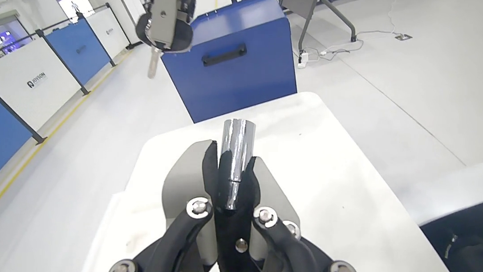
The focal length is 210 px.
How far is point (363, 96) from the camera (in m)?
1.563
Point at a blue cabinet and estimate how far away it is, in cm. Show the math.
Pixel: (237, 52)
Opposite edges: (171, 77), (291, 39)
Size in the image = sqrt((291 - 171)^2 + (77 - 39)^2) = 126 px
True size ≈ 39.7 cm
Distance = focal length * true size / size in the image = 210 * 39.7 / 126 = 66.2 cm
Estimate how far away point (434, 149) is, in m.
1.078
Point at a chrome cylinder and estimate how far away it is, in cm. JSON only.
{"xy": [237, 154], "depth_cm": 12.3}
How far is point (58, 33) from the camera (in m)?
3.449
